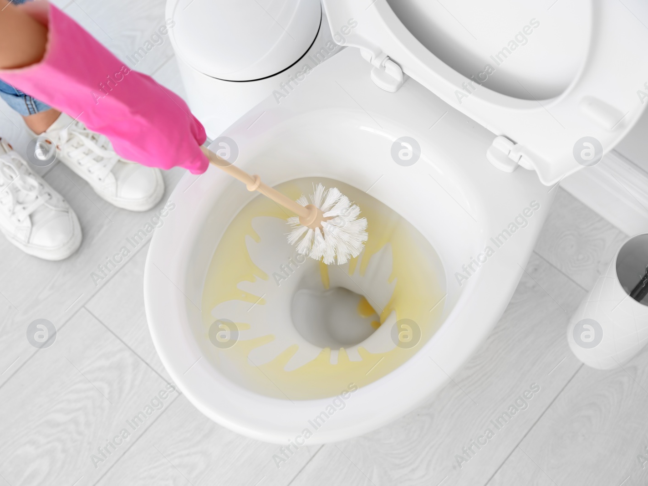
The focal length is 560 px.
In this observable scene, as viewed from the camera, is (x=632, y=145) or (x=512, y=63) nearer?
(x=512, y=63)

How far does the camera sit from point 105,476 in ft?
3.33

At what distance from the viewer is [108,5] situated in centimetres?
127

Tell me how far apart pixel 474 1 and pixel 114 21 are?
947mm

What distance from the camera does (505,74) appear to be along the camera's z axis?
0.65 m

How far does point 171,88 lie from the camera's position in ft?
3.99

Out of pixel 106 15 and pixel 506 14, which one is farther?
pixel 106 15

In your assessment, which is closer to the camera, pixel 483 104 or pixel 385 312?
pixel 483 104

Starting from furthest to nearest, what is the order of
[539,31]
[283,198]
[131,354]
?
[131,354] → [283,198] → [539,31]

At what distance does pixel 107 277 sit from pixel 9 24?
0.80 m

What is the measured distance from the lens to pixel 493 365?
3.37 feet

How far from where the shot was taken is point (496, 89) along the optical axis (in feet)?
2.23

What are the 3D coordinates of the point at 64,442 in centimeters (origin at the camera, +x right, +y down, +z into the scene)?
(-48, 37, 103)

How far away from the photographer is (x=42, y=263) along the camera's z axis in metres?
1.13

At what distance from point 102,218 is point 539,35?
35.6 inches

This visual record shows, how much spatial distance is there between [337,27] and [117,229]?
662 mm

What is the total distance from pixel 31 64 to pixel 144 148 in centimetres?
13

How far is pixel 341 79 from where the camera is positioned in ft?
2.44

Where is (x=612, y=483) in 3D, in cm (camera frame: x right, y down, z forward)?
(49, 41, 97)

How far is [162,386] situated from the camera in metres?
1.05

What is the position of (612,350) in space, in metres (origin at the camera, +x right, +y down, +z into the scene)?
(0.48, 0.18, 0.94)

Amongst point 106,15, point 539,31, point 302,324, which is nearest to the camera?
point 539,31

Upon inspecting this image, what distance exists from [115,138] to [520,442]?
85 centimetres
